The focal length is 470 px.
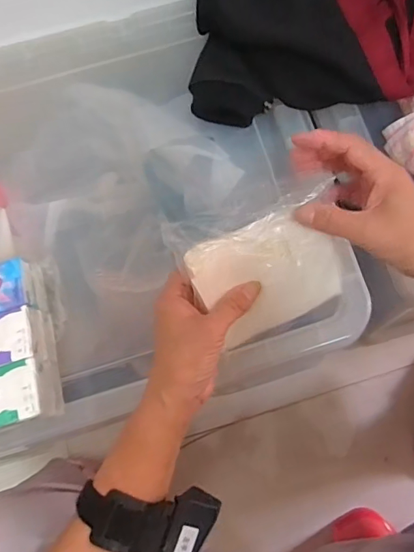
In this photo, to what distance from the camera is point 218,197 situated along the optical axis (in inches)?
21.02

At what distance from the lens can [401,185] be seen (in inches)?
12.77

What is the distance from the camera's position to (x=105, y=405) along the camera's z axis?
50.1 centimetres

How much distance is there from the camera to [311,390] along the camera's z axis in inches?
32.80

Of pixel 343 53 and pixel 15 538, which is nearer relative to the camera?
pixel 15 538

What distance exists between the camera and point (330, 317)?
18.31 inches

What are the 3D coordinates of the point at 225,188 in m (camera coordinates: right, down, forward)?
(0.024, -0.102, 0.535)

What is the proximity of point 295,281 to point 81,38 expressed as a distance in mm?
451

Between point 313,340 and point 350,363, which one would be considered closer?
point 313,340

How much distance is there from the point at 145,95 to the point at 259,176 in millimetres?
192

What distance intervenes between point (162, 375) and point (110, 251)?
0.721ft

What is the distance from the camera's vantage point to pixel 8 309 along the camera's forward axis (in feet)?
1.557

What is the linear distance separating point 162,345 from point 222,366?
0.117 meters

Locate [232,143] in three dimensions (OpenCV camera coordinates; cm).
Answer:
(3.2, -15.9, 55.3)

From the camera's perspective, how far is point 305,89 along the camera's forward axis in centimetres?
52.8

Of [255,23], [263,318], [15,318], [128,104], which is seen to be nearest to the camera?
[263,318]

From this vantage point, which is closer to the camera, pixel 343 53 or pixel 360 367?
pixel 343 53

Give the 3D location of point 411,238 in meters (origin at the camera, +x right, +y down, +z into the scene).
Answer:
(0.150, -0.028, 0.327)

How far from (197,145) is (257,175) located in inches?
3.29

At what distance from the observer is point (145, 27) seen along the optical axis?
60.7cm

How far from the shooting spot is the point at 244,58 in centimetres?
53.7

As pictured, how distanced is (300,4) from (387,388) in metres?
0.622

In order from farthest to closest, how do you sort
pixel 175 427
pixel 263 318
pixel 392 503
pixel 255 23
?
pixel 392 503
pixel 255 23
pixel 263 318
pixel 175 427
